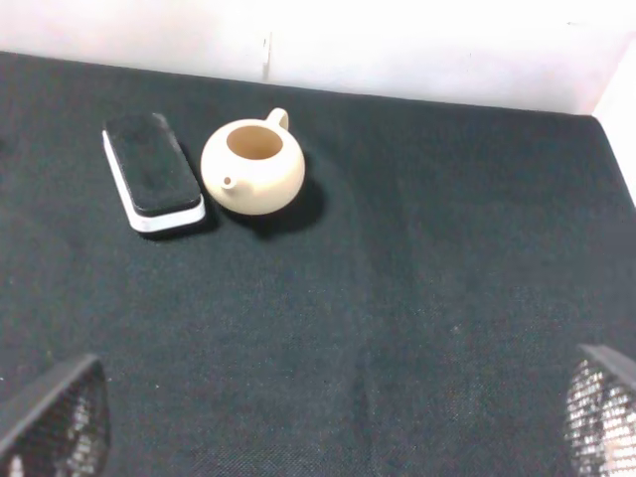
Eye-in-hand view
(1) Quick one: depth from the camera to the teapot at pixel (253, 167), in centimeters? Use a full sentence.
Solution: From where the picture was taken, the teapot at pixel (253, 167) is about 46.6 centimeters away.
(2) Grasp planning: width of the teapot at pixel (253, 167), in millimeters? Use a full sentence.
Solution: Width-wise, the teapot at pixel (253, 167) comes in at 85 millimeters.
